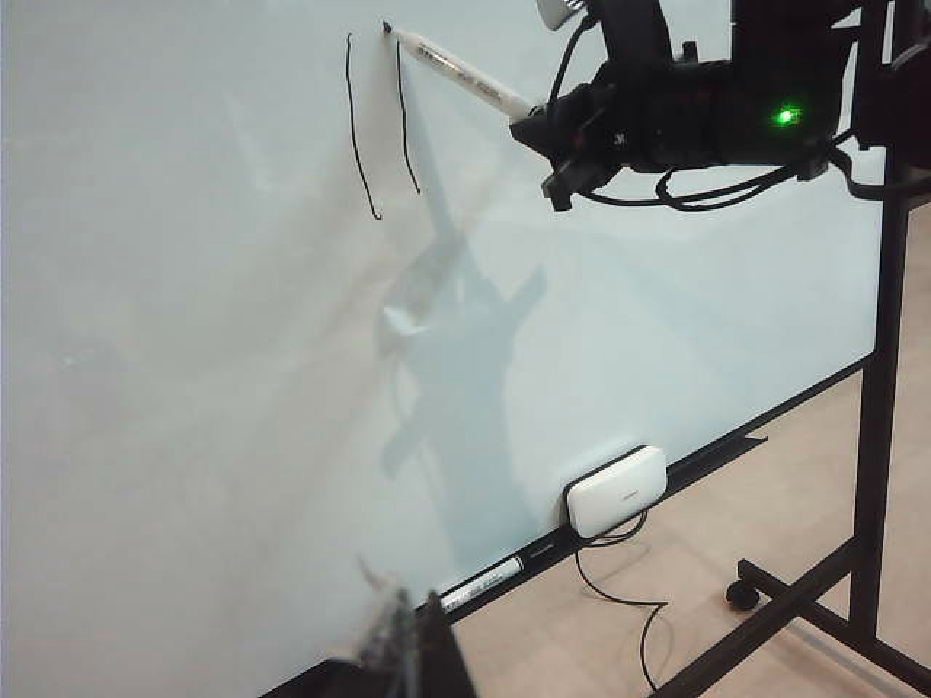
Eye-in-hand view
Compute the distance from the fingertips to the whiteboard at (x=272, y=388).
About 0.444 metres.
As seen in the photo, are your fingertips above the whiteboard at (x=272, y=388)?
No.
